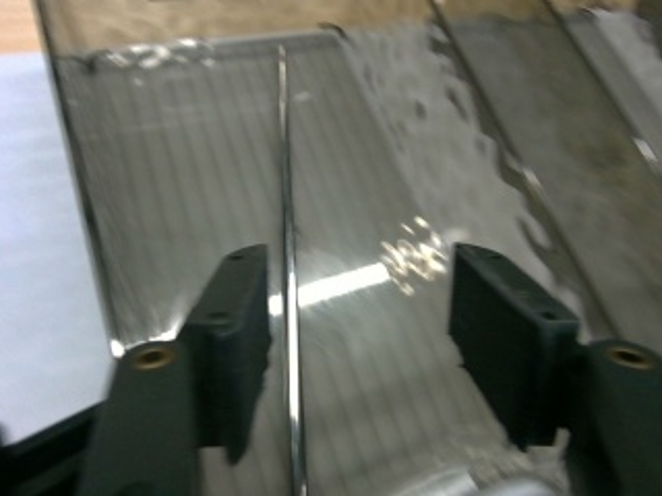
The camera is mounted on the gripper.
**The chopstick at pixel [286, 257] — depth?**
approximately 21.7 centimetres

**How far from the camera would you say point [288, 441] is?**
approximately 18.5 centimetres

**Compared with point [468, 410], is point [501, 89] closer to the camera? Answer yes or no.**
no

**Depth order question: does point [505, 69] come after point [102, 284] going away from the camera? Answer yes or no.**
yes

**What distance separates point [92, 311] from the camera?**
approximately 18.9 centimetres

